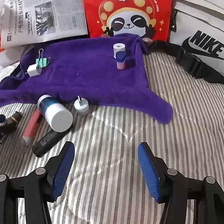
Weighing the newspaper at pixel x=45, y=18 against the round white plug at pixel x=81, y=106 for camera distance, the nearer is the round white plug.
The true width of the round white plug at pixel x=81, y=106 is 1.1 in.
